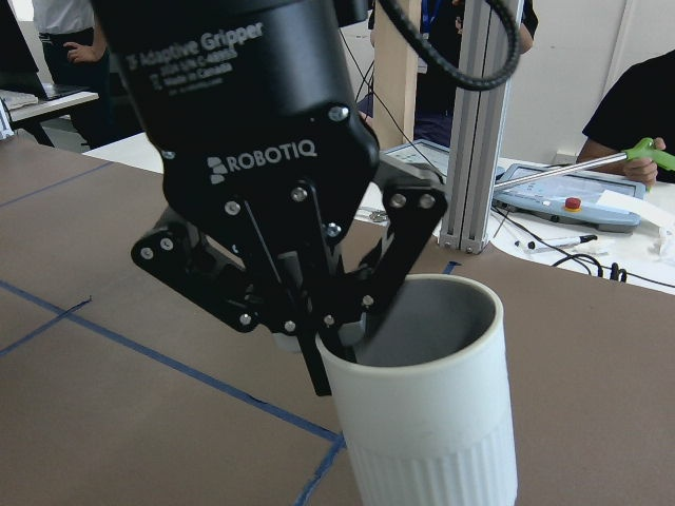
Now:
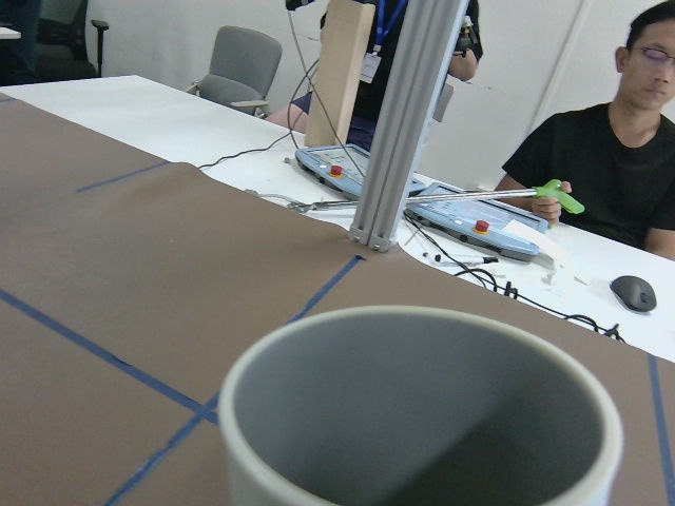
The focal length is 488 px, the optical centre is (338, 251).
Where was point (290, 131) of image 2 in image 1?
hidden
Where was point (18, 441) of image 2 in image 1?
[189, 485]
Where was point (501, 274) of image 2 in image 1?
[602, 252]
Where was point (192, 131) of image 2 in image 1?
hidden
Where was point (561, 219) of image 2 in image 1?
[659, 178]
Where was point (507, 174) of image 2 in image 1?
[589, 138]
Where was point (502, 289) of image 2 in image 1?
[608, 269]
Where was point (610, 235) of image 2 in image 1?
out of view
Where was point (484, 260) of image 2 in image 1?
[582, 240]
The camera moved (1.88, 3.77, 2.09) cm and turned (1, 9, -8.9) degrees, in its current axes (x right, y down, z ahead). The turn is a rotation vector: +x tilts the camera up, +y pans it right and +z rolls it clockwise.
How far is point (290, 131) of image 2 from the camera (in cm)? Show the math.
In image 1: hidden, so can't triangulate
Depth by eye ≈ 146.0 cm
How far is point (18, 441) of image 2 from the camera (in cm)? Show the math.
In image 1: (189, 485)
Lens distortion: small
Corrected for the turn = (189, 485) rotated by (-1, -9, 8.9) degrees = (60, 478)
Disparity in x = 60 − 18 = 42 px
Pixels from centre = 60 − 338 = -278 px
Depth = (focal length × move right − pixels from centre × move ahead) ÷ disparity = (488 × 1.88 − (-278) × 2.09) ÷ 42 = (917.44 − (-581.02)) ÷ 42 = 1498.46 ÷ 42 = 35.7 cm
